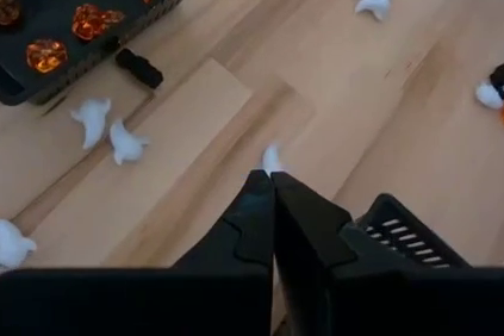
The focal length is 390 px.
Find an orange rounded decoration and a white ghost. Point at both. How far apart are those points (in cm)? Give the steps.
Orange rounded decoration: pixel (45, 50), depth ≈ 24.7 cm
White ghost: pixel (93, 110), depth ≈ 24.6 cm
Gap across the image ≈ 5.0 cm
Depth gap = 24.7 - 24.6 = 0.1 cm
Straight-line distance = √(gap across the image² + depth gap²) = √(5.0² + 0.1²) = 5.0 cm
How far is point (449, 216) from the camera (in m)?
0.295
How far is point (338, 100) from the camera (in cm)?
30.2
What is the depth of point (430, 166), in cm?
30.4
